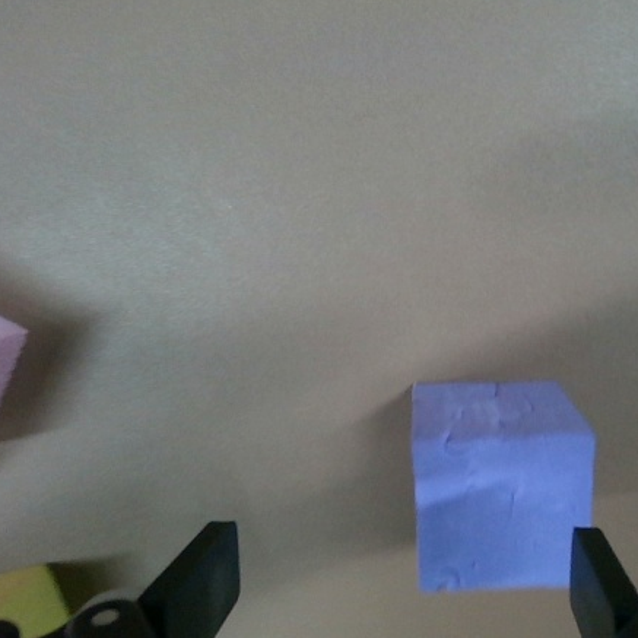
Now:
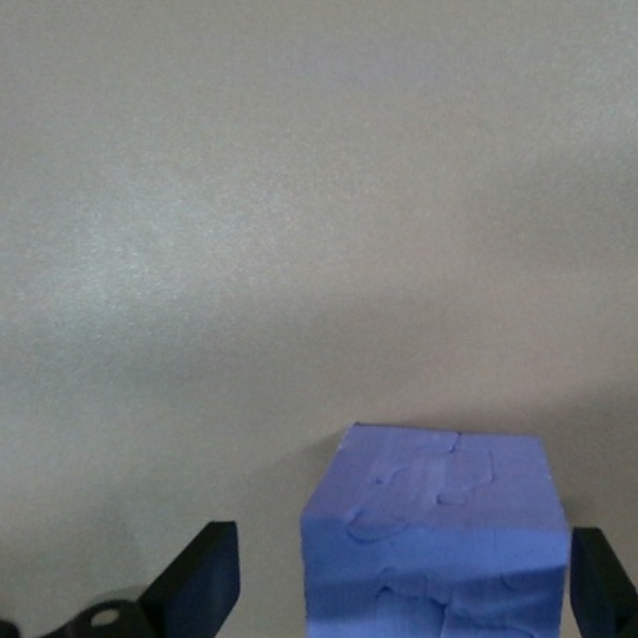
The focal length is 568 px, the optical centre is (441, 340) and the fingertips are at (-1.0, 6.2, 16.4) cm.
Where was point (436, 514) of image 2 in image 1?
[502, 431]
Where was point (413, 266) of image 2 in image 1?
[439, 236]
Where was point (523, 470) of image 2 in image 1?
[552, 401]
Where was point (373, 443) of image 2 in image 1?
[437, 394]
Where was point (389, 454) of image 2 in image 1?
[452, 399]
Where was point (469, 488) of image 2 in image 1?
[518, 414]
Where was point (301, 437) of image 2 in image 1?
[375, 397]
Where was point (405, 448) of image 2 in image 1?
[462, 395]
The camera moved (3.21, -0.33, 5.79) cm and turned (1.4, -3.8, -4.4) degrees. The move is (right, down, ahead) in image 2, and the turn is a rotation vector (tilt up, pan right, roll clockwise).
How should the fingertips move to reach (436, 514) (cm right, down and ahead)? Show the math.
In image 1: (502, 431)
Lens distortion: small
Without the rotation = (502, 431) rotated by (-1.4, 3.8, 4.4) degrees = (533, 452)
Parallax in x = 533 - 436 = 97 px
Pixels from centre = 533 - 441 = 92 px
Depth = (focal length * move right - pixels from centre * move ahead) / parallax = (568 * 3.21 - 92 * 5.79) / 97 = (1823.28 - 532.68) / 97 = 1290.6 / 97 = 13.3 cm
Right of the camera = (x - centre x) * depth / focal length = (436 - 441) * 13.3 / 568 = -0.1 cm
Down from the camera = (y - centre y) * depth / focal length = (514 - 340) * 13.3 / 568 = 4.1 cm
From the fingertips = (right, down, depth) - fingertips = (-0.1, 4.1, 13.3) - (-1.0, 6.2, 16.4) = (0.9, -2.1, -3.1) cm
Between the fingers? no
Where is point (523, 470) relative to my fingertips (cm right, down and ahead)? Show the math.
In image 1: (552, 401)
Lens distortion: small
Without the rotation = (552, 401) rotated by (-1.4, 3.8, 4.4) degrees = (586, 426)
Parallax in x = 586 - 523 = 63 px
Pixels from centre = 586 - 441 = 145 px
Depth = (focal length * move right - pixels from centre * move ahead) / parallax = (568 * 3.21 - 145 * 5.79) / 63 = (1823.28 - 839.55) / 63 = 983.73 / 63 = 15.6 cm
Right of the camera = (x - centre x) * depth / focal length = (523 - 441) * 15.6 / 568 = 2.3 cm
Down from the camera = (y - centre y) * depth / focal length = (470 - 340) * 15.6 / 568 = 3.6 cm
From the fingertips = (right, down, depth) - fingertips = (2.3, 3.6, 15.6) - (-1.0, 6.2, 16.4) = (3.3, -2.6, -0.8) cm
Between the fingers? no
